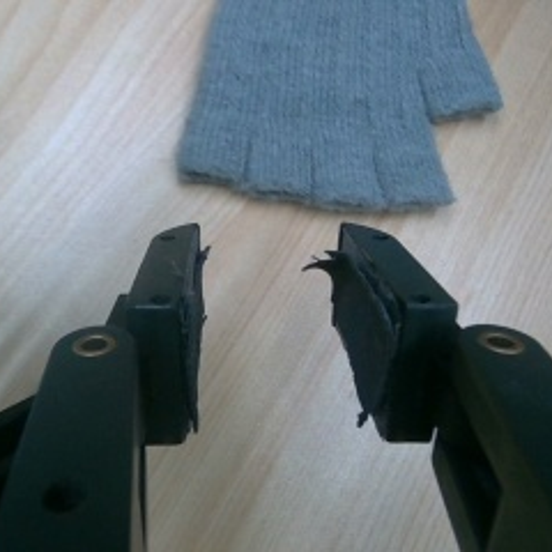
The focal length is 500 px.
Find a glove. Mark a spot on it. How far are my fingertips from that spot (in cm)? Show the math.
Where the fingertips would meet: pixel (259, 254), depth ≈ 10.8 cm
Glove: pixel (332, 74), depth ≈ 17.8 cm
Forward = object depth - fingertip depth = 17.8 - 10.8 = 7.0 cm
Right of the fingertips ≈ 2.9 cm
Down from the fingertips ≈ -6.7 cm
Straight-line distance = √(forward² + right² + down²) = √(7.0² + 2.9² + (-6.7)²) = 10.1 cm
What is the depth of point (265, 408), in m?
0.15
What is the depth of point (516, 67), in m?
0.20
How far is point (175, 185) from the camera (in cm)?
16.7
